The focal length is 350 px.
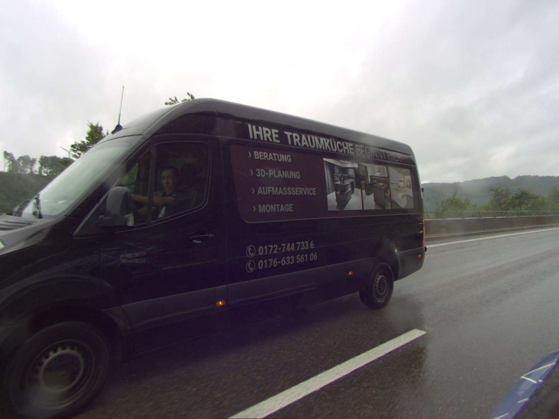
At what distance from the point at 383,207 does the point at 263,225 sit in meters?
2.48

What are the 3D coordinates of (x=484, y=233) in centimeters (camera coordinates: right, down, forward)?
(1096, 125, 1951)

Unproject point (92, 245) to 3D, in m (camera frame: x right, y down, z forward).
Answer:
(-1.38, 0.26, 2.48)

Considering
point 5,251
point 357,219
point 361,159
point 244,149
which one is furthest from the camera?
point 361,159

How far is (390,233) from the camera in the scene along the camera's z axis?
212 inches

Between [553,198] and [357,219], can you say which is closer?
[357,219]

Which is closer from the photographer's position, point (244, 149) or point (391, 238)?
point (244, 149)

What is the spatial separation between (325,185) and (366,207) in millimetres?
867

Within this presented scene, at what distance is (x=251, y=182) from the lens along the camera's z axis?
143 inches

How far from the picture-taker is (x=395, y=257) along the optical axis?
19.1 feet

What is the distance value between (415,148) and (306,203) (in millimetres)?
2959

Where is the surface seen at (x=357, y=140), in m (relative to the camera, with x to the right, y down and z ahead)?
(1.09, -0.93, 4.92)

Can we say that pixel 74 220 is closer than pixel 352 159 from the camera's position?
Yes

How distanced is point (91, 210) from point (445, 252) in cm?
1113

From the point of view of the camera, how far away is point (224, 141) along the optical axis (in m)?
3.37

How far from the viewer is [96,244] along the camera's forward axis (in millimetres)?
2511

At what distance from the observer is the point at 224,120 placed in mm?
3467

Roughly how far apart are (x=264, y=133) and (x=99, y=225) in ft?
6.14

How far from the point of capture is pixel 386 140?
18.3ft

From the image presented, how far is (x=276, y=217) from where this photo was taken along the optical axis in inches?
149

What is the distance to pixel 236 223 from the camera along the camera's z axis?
10.9 feet

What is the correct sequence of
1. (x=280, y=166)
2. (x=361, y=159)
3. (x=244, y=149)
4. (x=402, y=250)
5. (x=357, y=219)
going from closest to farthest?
(x=244, y=149)
(x=280, y=166)
(x=357, y=219)
(x=361, y=159)
(x=402, y=250)

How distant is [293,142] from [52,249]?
8.71 feet
